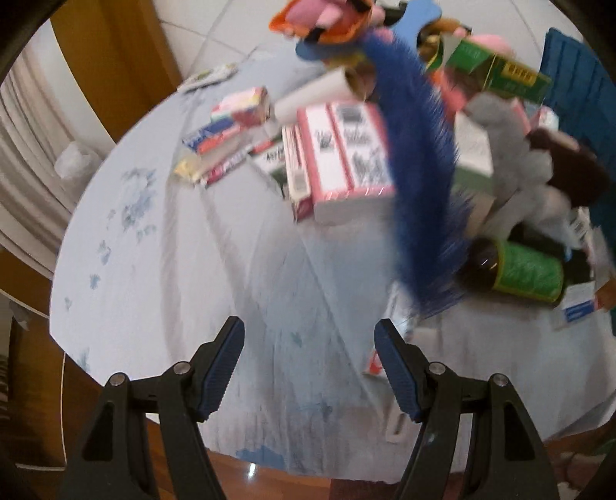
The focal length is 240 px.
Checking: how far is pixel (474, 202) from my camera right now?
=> 13.3 cm
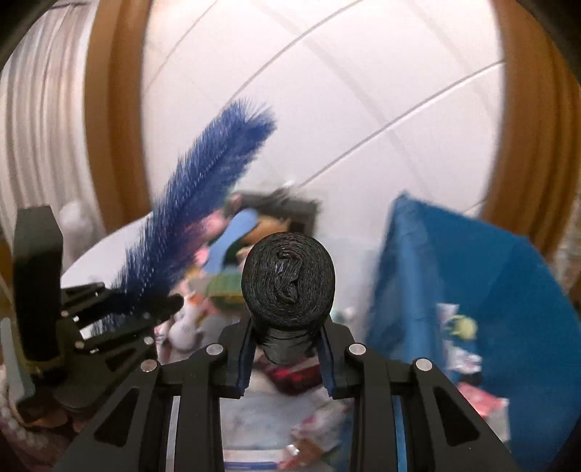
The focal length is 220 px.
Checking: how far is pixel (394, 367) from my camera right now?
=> 7.0 cm
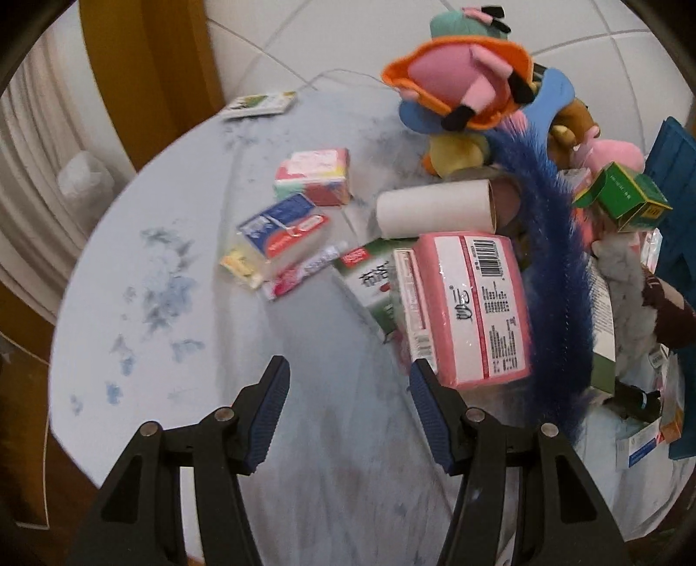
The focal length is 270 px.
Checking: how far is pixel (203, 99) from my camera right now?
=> 47.8 cm
